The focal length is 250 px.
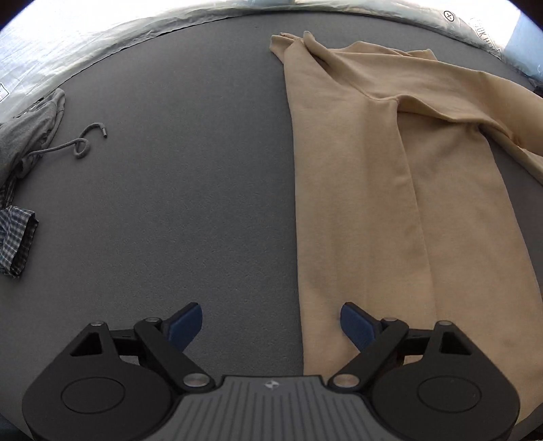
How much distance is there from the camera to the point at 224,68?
10.89 inches

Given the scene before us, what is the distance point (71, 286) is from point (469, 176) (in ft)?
1.41

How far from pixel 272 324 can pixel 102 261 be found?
6.83 inches

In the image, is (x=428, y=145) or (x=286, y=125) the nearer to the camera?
(x=428, y=145)

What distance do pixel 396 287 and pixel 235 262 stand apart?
12.5cm

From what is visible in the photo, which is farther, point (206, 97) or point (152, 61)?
point (152, 61)

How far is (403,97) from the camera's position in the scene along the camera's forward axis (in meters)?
0.19

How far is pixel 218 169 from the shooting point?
0.22m

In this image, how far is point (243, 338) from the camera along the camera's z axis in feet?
0.58

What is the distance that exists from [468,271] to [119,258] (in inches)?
12.41

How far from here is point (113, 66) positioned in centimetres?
34.0

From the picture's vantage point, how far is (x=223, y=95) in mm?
257

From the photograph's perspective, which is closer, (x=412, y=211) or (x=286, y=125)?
(x=412, y=211)

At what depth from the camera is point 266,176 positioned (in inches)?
8.52

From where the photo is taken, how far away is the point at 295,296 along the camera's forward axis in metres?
0.18

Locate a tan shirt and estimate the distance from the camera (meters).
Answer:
(390,203), 0.178 meters

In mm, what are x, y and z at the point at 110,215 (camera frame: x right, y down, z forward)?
(-165, -32, 224)

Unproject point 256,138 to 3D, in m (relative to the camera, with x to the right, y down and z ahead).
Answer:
(-0.013, -0.106, 0.231)
